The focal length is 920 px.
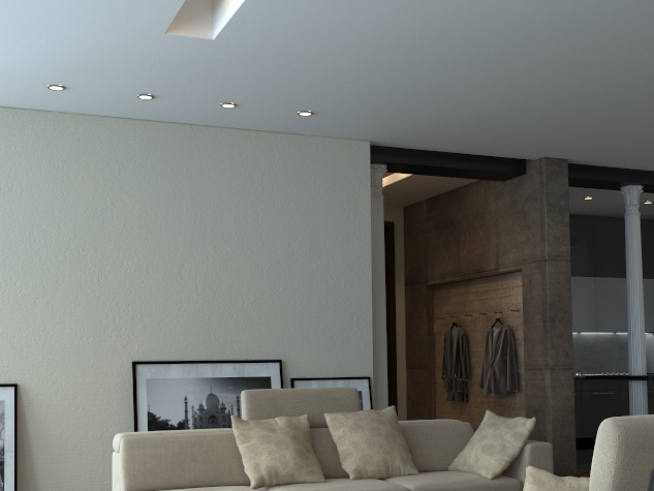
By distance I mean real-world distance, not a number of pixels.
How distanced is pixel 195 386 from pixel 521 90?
3.26 meters

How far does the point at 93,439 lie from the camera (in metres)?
6.75

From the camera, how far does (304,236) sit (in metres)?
7.57

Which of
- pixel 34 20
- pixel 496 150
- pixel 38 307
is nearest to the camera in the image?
pixel 34 20

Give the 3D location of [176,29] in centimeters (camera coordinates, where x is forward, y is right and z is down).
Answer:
(539, -86, -124)

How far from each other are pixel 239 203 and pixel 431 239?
3.69 metres

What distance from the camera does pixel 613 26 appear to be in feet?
17.2

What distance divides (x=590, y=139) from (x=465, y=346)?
288 cm

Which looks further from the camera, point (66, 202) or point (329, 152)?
point (329, 152)

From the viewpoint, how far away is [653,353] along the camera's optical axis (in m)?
12.5

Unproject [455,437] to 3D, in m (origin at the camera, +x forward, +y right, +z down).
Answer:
(6.05, 0.86, 1.29)

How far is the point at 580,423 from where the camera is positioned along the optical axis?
11.1m

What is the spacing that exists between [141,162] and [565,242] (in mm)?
3963

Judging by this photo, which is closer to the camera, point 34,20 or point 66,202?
point 34,20

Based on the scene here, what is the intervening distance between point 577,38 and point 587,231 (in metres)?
6.85

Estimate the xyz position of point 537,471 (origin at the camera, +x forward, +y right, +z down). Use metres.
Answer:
(2.61, 0.61, 0.66)

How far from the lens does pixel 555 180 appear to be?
8568mm

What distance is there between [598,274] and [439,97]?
6.14 m

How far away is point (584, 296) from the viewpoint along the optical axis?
11806mm

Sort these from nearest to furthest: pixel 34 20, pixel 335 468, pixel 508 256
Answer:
pixel 34 20
pixel 335 468
pixel 508 256

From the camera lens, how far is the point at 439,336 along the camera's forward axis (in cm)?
1047

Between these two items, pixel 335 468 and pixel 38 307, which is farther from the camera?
pixel 38 307

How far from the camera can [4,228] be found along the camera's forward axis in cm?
671
